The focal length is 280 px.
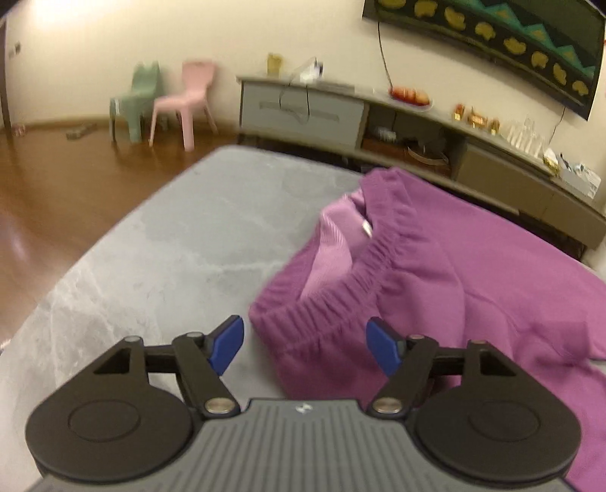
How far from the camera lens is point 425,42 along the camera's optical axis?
3.490ft

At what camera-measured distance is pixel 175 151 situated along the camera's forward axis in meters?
1.579

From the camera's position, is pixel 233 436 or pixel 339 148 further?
pixel 339 148

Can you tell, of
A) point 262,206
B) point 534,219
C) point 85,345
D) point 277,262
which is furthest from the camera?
point 534,219

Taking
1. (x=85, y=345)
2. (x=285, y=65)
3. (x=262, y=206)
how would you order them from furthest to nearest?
(x=285, y=65) → (x=262, y=206) → (x=85, y=345)

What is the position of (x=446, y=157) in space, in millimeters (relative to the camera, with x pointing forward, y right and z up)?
(1244, 728, 511)

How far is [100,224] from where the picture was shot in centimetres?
102.3

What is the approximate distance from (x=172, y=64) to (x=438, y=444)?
2.263m

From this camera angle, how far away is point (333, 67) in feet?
4.372

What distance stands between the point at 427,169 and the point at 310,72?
2.565 feet

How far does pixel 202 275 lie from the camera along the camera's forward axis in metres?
0.194

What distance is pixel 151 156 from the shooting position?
1514mm

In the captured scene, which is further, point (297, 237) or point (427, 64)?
point (427, 64)

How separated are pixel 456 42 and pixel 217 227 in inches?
60.03

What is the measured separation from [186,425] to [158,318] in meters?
0.129

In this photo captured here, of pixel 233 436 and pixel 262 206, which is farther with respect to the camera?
pixel 262 206

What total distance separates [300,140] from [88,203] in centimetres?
115.4

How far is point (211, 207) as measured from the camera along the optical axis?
0.256 meters

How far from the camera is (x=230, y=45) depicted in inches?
53.80

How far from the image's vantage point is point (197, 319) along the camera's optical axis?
6.53 inches

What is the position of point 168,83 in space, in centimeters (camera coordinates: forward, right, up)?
(162.1, -99.9, 128.5)

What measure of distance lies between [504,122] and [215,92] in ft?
6.027

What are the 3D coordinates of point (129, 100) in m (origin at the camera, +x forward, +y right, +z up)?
(1.471, -1.225, 1.102)
